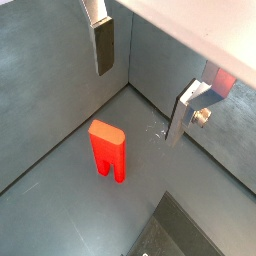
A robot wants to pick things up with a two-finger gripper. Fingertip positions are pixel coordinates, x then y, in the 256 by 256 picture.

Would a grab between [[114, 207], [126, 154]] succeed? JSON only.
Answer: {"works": false, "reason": "finger_hits_object"}

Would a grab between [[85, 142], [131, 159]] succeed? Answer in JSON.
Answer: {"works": true}

